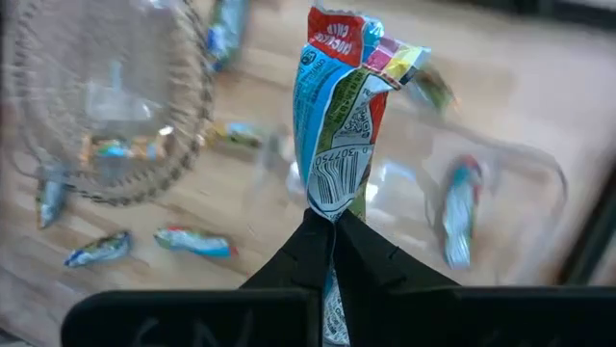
| depth to the spot at (42, 315) | 58.0 cm |
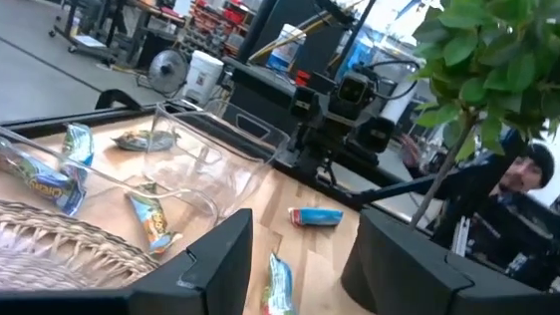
| depth to the spot at (109, 128) | 43.1 cm |
